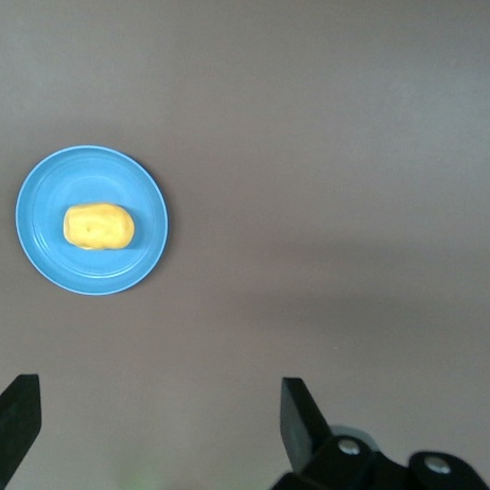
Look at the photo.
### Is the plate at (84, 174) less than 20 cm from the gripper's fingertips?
no

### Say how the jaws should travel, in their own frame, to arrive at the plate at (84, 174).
left 12.5 cm, up 9.8 cm, forward 38.5 cm

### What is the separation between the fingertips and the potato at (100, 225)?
roughly 35.8 cm

